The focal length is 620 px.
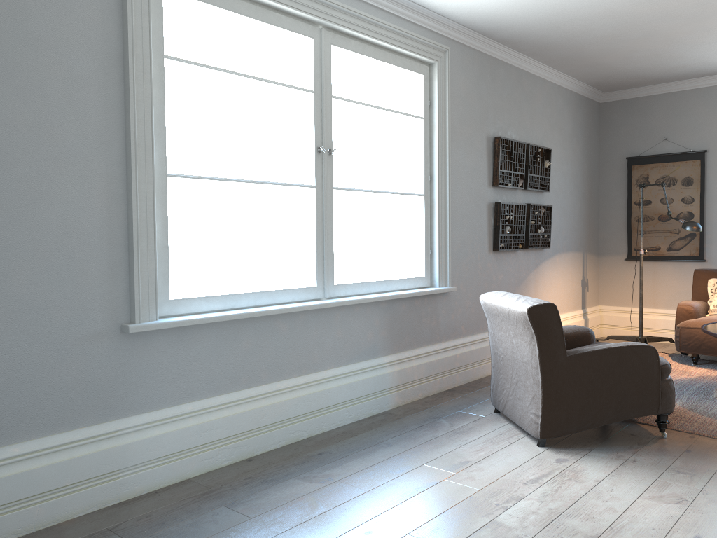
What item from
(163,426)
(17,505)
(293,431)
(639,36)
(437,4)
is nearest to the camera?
(17,505)

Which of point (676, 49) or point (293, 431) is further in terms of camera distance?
point (676, 49)

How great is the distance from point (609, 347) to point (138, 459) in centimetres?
247

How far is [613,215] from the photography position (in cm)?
698

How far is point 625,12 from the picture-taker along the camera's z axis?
443 cm

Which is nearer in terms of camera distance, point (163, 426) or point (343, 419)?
point (163, 426)

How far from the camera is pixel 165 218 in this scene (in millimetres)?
2955

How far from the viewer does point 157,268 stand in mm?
2871

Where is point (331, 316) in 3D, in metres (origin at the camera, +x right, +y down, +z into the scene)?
(-0.16, 0.32, 3.78)

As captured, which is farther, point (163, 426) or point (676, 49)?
point (676, 49)

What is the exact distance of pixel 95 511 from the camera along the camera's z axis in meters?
2.64

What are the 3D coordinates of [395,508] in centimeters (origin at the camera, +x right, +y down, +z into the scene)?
(16, 103, 263)

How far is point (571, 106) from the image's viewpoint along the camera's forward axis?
21.1 ft

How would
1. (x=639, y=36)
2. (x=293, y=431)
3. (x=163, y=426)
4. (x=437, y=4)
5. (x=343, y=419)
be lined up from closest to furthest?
1. (x=163, y=426)
2. (x=293, y=431)
3. (x=343, y=419)
4. (x=437, y=4)
5. (x=639, y=36)

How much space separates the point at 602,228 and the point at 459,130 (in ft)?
10.0

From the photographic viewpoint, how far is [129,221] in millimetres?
2763

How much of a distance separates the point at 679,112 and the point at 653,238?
52.5 inches

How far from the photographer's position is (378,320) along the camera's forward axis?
13.5 ft

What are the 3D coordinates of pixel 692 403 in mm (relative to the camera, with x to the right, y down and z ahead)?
(2246, 930, 4180)

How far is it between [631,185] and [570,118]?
1.09 meters

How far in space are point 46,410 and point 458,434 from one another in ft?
7.16

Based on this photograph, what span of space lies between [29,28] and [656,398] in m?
3.51

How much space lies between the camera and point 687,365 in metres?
5.36
